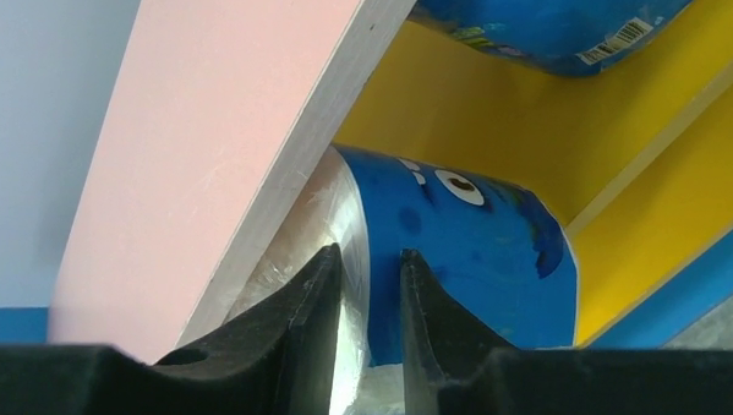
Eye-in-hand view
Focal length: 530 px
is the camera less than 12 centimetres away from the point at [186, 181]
no
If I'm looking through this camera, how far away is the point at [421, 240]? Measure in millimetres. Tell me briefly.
The depth of the point at [421, 240] is 162 millimetres.
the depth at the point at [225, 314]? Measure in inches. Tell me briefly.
Along the camera's viewing axis, the point at [225, 314] is 6.8 inches out.
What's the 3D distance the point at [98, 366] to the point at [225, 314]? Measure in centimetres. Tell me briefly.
As the crow flies, the point at [98, 366] to the point at [225, 314] is 13.9 centimetres.
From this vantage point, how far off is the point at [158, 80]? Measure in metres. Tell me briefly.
From the lens, the point at [158, 80] is about 0.237 metres away.
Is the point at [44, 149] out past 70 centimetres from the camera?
no
